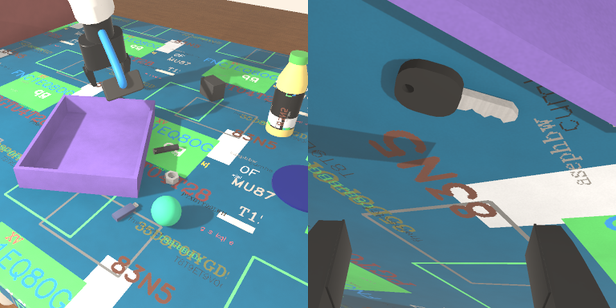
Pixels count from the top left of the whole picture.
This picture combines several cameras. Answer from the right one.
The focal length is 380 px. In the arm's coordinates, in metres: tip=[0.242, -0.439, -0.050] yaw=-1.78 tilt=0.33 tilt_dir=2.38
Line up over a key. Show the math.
Key: at (444, 92)
Spot straight below the gripper: (458, 141)
Gap right in the image ≈ -0.006 m
Gap up in the image ≈ 0.032 m
Image right, in the arm's axes = (cos(yaw), sin(yaw)) = (cos(-1.78), sin(-1.78)) = (-0.208, -0.978)
Image up, in the arm's axes = (-sin(yaw), cos(yaw)) = (0.978, -0.208)
Move = gap right * image right + gap up * image up = -0.006 * (-0.208, -0.978) + 0.032 * (0.978, -0.208) = (0.033, -0.001) m
Target = tip + move = (0.242, -0.439) + (0.033, -0.001) = (0.275, -0.440) m
Distance to move = sqrt(0.033^2 + (-0.001)^2) = 0.033 m
Lined up to begin with (within 0.02 m)? 0.033 >= 0.02, so no
